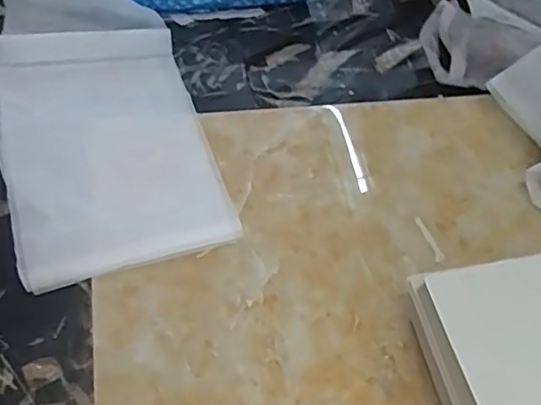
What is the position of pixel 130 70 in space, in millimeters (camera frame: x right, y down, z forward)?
(-168, -157, 677)

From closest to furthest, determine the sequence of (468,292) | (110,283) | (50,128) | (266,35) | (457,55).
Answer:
1. (468,292)
2. (110,283)
3. (50,128)
4. (457,55)
5. (266,35)

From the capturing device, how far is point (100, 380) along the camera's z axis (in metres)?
0.45

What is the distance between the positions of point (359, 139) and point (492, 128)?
160 mm

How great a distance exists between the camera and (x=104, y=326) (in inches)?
18.89

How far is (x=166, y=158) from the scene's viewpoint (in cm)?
58.8

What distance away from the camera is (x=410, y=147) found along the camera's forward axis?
62.5cm

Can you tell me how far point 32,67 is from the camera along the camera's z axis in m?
0.65

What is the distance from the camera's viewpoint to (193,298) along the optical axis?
0.50m

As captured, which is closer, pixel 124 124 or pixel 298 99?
pixel 124 124

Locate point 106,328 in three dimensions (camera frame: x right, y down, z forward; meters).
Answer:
(-0.141, 0.108, 0.480)

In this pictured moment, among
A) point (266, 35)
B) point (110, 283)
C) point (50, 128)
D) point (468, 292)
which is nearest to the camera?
point (468, 292)

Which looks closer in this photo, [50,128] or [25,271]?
[25,271]

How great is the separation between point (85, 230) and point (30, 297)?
0.249 ft

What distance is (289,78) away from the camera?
70.6 cm

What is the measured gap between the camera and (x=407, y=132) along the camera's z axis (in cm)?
63.7

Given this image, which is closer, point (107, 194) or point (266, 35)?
point (107, 194)

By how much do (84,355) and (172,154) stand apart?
220mm

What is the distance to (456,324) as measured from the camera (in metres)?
0.46

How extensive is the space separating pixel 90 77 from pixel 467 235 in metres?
0.46

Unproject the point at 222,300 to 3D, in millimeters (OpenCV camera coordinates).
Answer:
(-43, 89, 504)

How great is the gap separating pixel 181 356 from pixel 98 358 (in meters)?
0.07

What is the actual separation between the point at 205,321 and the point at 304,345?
8.9 cm
